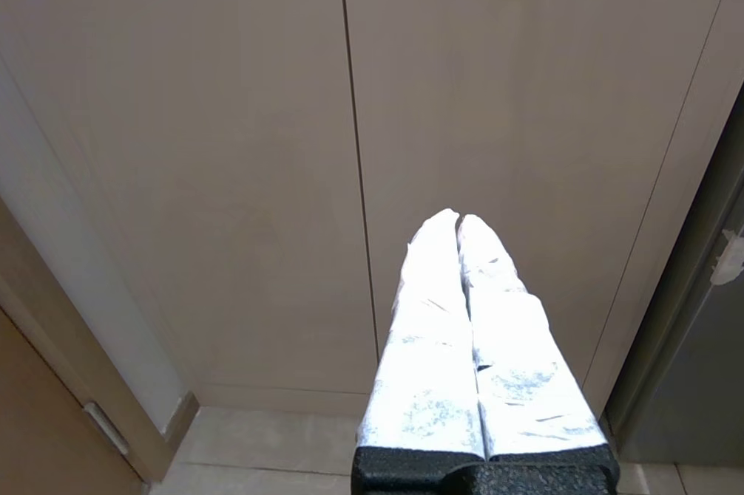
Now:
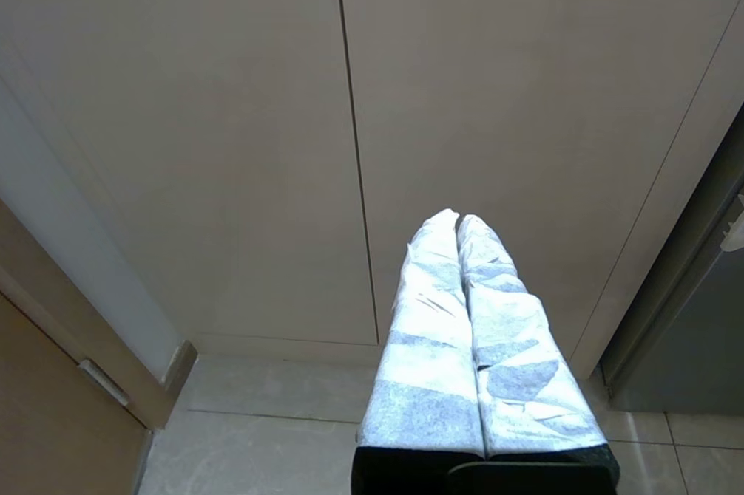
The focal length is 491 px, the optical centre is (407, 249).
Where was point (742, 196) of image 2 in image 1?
[725, 231]
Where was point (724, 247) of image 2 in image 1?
[714, 280]
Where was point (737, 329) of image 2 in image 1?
[738, 368]
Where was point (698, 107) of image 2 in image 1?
[676, 149]
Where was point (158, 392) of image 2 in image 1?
[158, 443]
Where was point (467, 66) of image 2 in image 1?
[462, 114]
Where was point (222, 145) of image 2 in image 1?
[237, 191]
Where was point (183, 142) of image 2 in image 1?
[200, 188]
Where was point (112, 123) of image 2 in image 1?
[136, 171]
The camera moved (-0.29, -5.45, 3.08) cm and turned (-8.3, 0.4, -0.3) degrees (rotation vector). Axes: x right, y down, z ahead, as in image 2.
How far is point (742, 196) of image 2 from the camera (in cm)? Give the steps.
Same point in image 1: (725, 231)
Lens distortion: small
With the camera's turn undone = (725, 231) rotated by (8.3, -0.4, 0.3) degrees = (725, 161)
Parallax in y = 161 − 196 = -35 px
Pixels from centre = 161 − 249 = -88 px
Depth = (focal length × move down − pixels from centre × move ahead) / parallax = (491 × (-5.45) − (-88) × 3.08) / (-35) = (-2675.95 − (-271.04)) / (-35) = -2404.91 / (-35) = 68.7 cm
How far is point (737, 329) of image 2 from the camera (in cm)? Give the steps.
Same point in image 1: (738, 368)
Lens distortion: small
With the camera's turn undone = (738, 368) rotated by (8.3, -0.4, 0.3) degrees = (725, 296)
Parallax in y = 296 − 329 = -33 px
Pixels from centre = 296 − 249 = 47 px
Depth = (focal length × move down − pixels from centre × move ahead) / parallax = (491 × (-5.45) − 47 × 3.08) / (-33) = (-2675.95 − 144.76) / (-33) = -2820.71 / (-33) = 85.5 cm
